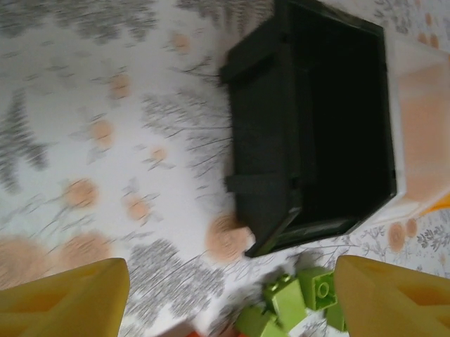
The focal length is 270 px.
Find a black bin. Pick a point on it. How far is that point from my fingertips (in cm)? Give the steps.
Where the fingertips would meet: pixel (232, 269), depth: about 9.4 cm
Black bin: pixel (305, 77), depth: about 27.6 cm
Forward = object depth - fingertip depth = 27.6 - 9.4 = 18.2 cm
Right of the fingertips: about 7.7 cm
Down from the fingertips: about -12.7 cm
Straight-line distance = sqrt(forward^2 + right^2 + down^2) = sqrt(18.2^2 + 7.7^2 + (-12.7)^2) = 23.5 cm
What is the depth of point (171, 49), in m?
0.211
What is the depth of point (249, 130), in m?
0.207
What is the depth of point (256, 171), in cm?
20.1
